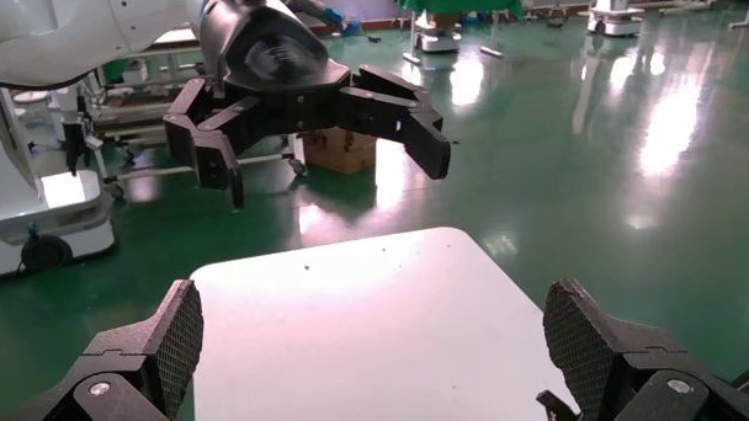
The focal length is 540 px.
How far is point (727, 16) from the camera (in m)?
6.968
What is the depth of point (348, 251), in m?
1.078
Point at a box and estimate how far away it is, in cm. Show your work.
Position in the image: (338, 149)
Opposite edges: (303, 150), (375, 150)
Apparent span = 375 - 303 = 72 px
True span ~ 44.5 cm
Depth = focal length * true span / apparent span = 540 * 44.5 / 72 = 333.8 cm
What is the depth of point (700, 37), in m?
6.028
